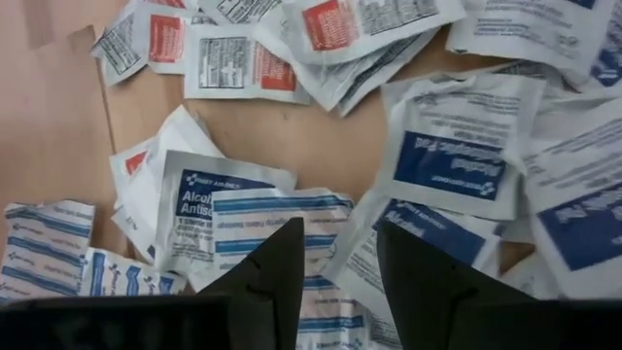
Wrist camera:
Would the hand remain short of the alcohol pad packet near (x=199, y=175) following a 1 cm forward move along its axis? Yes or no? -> Yes
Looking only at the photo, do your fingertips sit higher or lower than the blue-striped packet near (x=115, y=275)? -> Higher
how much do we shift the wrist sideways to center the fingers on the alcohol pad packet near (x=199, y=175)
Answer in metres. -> Left: 0.057 m
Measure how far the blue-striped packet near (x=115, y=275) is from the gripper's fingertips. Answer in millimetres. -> 113 mm
